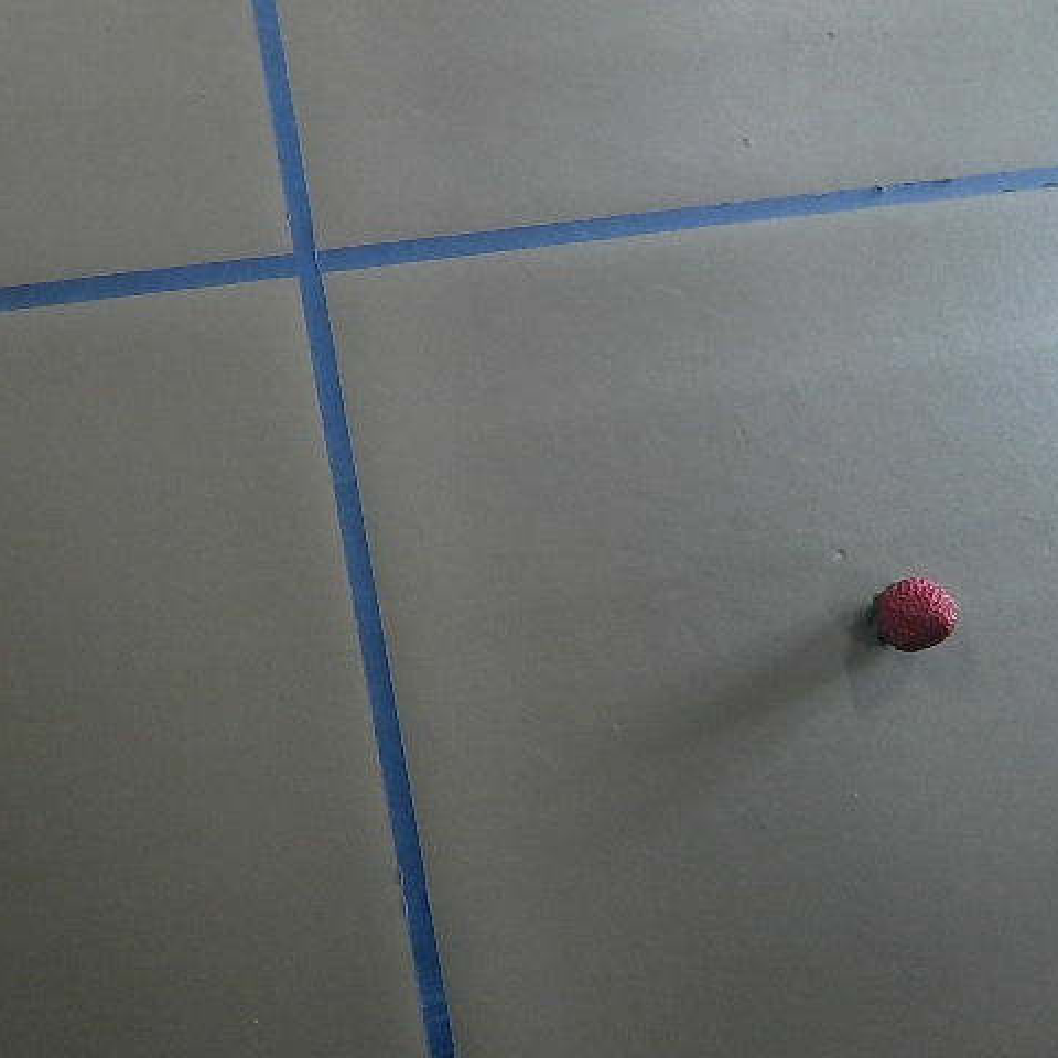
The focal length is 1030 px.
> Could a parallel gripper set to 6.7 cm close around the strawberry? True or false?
True
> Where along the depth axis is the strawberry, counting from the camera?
~41.6 cm
